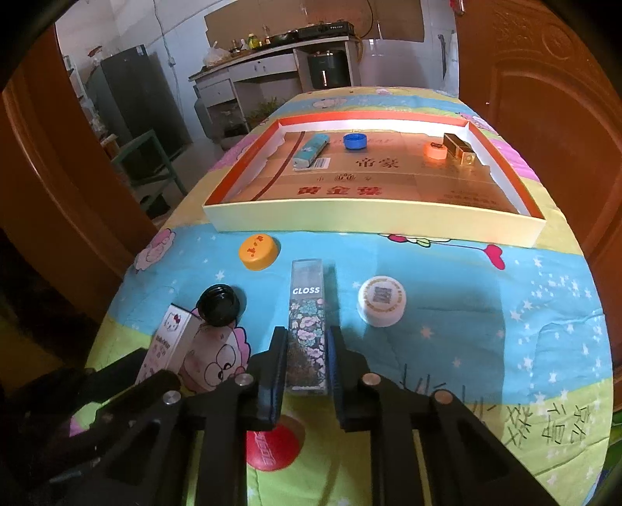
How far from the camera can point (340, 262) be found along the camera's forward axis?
17.0cm

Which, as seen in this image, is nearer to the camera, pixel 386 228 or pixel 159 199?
pixel 386 228

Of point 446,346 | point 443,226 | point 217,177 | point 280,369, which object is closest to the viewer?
point 280,369

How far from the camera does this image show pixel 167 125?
6.362 feet

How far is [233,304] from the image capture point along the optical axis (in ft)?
0.511

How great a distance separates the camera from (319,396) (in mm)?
119

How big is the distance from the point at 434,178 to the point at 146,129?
2741mm

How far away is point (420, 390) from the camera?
10.8 centimetres

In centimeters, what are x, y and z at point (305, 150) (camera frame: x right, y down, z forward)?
(-0.4, -14.6, 26.1)

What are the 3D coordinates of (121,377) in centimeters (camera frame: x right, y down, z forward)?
(-11.5, 6.5, 10.1)

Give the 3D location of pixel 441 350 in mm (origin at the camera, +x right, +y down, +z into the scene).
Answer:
(77, 46, 118)

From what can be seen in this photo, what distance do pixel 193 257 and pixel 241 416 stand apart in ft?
0.575

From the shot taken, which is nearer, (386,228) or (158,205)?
(386,228)

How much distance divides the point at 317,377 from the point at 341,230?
0.116 metres

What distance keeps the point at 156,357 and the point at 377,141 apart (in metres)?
0.328

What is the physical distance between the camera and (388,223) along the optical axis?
0.167 meters

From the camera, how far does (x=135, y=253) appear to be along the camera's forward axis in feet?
0.765

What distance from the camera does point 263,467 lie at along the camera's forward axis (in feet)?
0.290

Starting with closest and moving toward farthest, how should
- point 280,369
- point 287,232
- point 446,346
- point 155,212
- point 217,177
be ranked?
point 280,369 → point 446,346 → point 287,232 → point 217,177 → point 155,212

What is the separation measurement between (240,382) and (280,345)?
0.095 feet

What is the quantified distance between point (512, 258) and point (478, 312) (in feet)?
0.223

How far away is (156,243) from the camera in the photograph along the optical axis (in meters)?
0.237

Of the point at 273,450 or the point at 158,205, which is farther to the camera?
the point at 158,205
